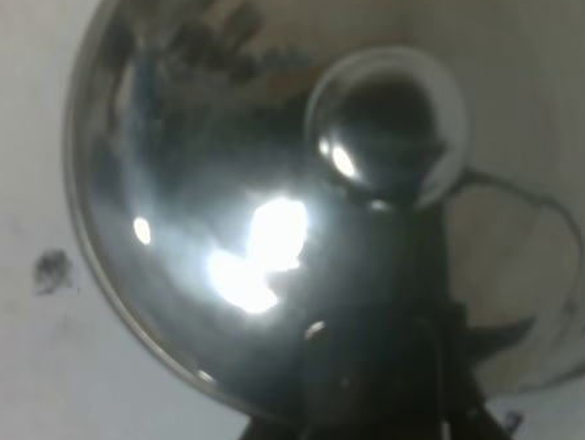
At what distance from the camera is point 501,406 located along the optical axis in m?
0.275

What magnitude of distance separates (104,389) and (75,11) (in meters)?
0.104

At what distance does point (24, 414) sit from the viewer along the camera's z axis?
227 mm

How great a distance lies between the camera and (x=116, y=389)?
23.1 cm

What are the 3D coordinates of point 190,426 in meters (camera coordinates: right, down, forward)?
(-0.031, 0.062, 0.243)

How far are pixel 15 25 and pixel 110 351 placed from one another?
9.0cm

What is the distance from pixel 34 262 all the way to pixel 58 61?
53mm

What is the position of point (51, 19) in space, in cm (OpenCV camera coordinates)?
(-5.6, -4.7, 19.0)

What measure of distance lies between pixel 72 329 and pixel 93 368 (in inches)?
0.55

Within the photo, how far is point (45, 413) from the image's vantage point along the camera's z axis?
0.750 ft

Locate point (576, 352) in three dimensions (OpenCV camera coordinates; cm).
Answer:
(9.4, 4.4, 26.1)

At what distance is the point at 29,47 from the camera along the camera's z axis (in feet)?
0.628

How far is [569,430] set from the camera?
11.32 inches

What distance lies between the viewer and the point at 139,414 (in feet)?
0.777

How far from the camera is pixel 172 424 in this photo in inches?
9.49

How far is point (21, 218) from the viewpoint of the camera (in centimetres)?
20.6
